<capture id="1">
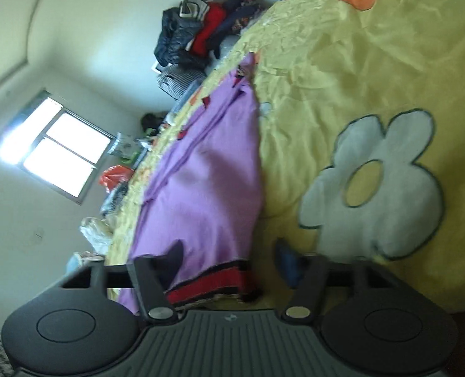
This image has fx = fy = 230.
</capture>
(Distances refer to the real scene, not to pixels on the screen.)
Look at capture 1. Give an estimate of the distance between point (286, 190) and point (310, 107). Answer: ~0.08 m
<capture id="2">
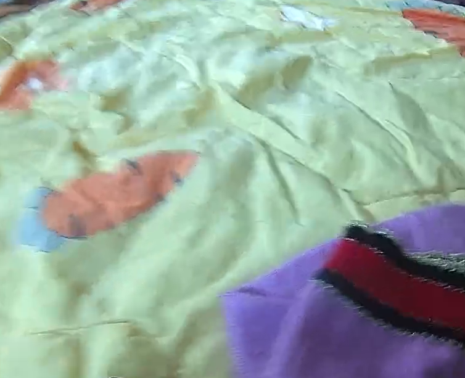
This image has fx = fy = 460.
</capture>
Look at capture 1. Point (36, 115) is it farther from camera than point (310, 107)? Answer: yes
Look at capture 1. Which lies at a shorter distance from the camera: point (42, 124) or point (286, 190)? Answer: point (286, 190)
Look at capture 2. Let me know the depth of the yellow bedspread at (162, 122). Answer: ~0.28 m
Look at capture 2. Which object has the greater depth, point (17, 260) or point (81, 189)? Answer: point (81, 189)
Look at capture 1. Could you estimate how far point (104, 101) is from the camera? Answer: ~2.95 m
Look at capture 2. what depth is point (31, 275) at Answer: ~0.19 m
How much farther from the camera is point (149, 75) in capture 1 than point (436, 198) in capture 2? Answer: 2.50 m
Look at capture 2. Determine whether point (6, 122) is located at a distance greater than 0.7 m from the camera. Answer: no
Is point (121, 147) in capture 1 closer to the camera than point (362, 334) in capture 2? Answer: no
